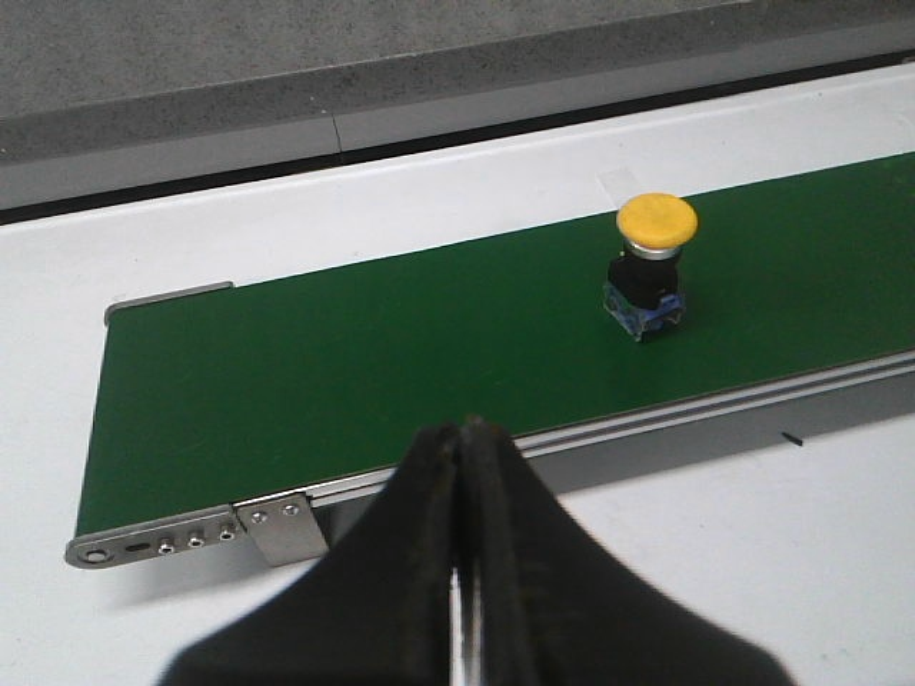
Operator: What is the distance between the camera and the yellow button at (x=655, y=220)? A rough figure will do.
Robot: 33 centimeters
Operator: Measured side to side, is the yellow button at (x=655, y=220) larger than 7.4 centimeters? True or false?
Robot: false
